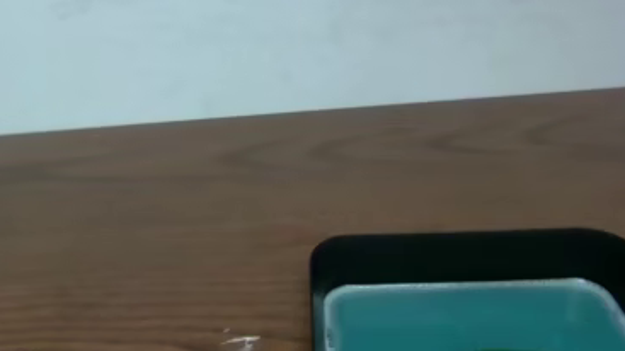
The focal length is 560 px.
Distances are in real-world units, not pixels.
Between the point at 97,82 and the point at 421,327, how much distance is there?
41.9 cm

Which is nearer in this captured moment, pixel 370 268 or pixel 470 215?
pixel 370 268

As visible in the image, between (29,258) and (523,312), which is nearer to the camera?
(523,312)

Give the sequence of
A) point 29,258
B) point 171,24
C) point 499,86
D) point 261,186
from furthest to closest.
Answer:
point 499,86, point 171,24, point 261,186, point 29,258

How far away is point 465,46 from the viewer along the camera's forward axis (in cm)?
59.6

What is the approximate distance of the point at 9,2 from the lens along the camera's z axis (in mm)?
518

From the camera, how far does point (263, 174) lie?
493 mm

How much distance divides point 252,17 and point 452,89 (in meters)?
0.230

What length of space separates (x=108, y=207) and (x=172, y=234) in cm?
7.7

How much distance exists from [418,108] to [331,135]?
11.3 cm

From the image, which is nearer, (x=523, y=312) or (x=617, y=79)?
(x=523, y=312)

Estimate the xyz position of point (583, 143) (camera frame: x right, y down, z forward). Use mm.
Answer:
(247, -28, 527)

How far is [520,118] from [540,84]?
0.252ft

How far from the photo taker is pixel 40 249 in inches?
15.86

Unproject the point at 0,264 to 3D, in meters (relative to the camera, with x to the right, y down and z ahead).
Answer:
(-0.230, 0.066, 0.387)

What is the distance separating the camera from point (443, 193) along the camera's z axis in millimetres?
459

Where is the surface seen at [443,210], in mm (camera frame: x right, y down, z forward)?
(100, 27, 436)

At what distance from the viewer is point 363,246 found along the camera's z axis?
1.132ft

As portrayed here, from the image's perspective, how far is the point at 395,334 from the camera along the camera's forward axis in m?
0.319

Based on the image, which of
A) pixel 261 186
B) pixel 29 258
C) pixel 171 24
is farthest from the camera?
pixel 171 24

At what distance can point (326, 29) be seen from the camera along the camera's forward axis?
56.4 centimetres

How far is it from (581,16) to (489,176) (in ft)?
0.801

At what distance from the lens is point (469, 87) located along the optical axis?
620mm
